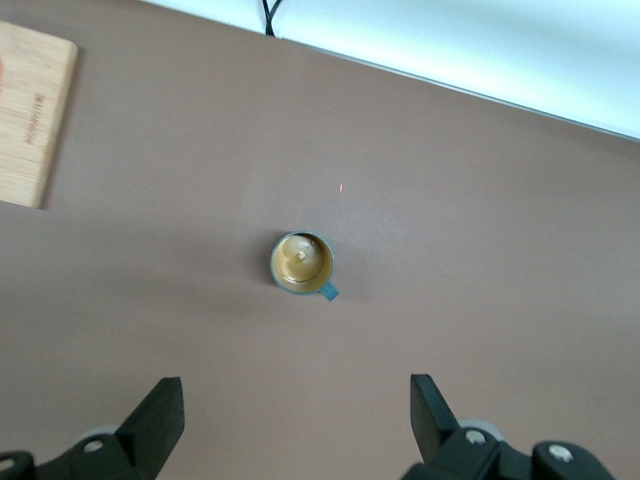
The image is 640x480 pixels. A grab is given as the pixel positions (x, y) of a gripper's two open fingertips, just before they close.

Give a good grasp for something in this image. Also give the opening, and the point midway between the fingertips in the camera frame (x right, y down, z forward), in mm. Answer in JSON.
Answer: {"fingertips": [[311, 257], [334, 244]], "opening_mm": 40, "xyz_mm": [1, 14, 579]}

